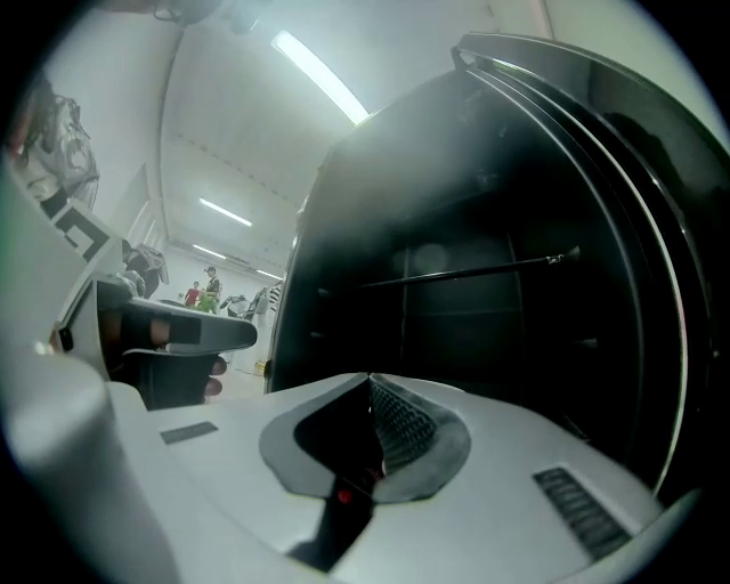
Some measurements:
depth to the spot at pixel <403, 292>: 0.5 m
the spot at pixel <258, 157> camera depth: 1.9 m
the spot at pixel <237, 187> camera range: 2.4 m
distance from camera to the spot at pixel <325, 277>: 0.3 m
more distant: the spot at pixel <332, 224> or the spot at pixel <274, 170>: the spot at pixel <274, 170>
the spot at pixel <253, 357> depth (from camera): 2.1 m
